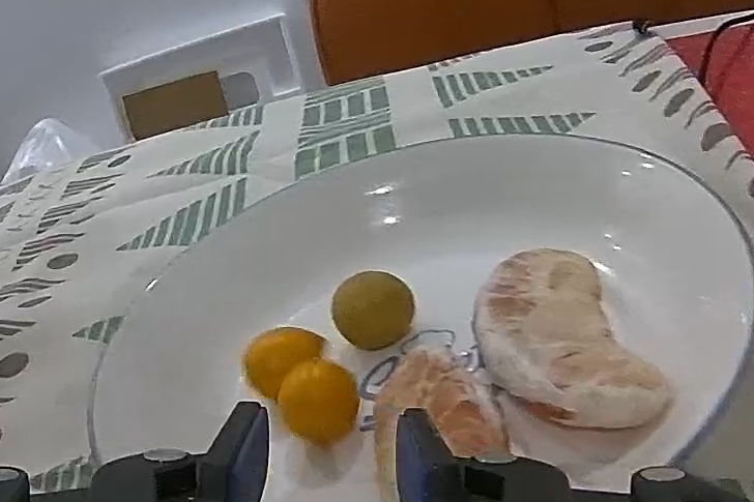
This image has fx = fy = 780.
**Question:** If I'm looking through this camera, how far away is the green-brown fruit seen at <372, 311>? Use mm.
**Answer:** 262

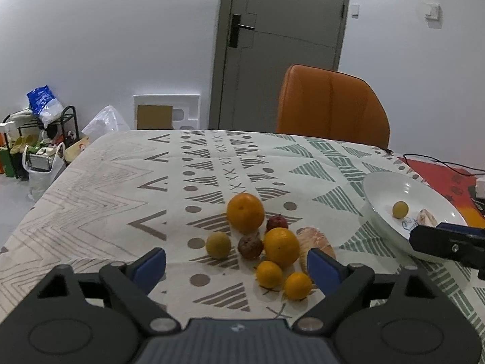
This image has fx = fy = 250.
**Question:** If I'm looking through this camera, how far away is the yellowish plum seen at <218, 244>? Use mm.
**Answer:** 239

